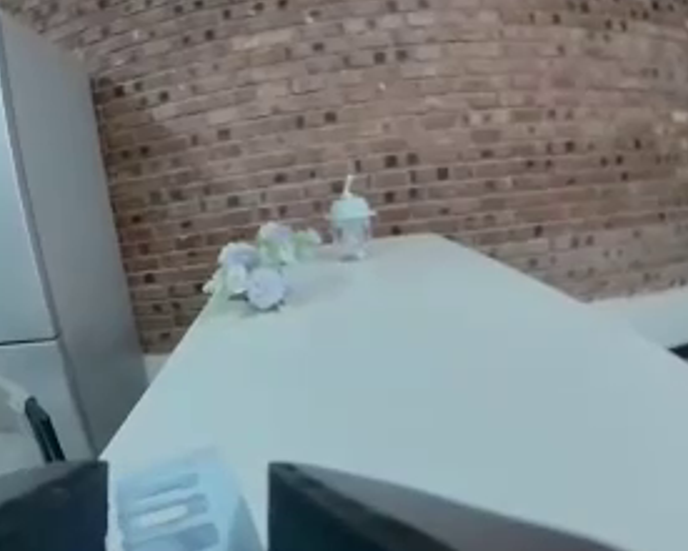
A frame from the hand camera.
**how far away is the point at (276, 339) from the white table seen at (514, 376)
Tell me briefly.**
The distance is about 301mm.

